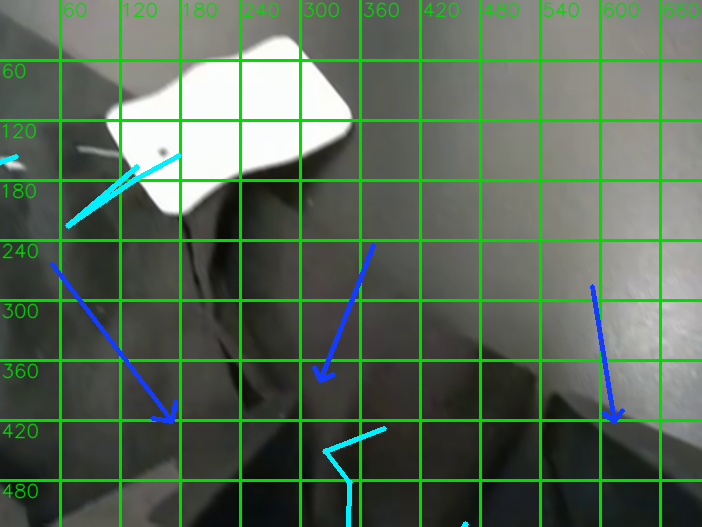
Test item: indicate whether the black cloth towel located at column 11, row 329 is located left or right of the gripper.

left

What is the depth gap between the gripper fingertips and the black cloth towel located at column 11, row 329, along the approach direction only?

approx. 18 mm

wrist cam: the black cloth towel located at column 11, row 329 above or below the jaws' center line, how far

10 mm up

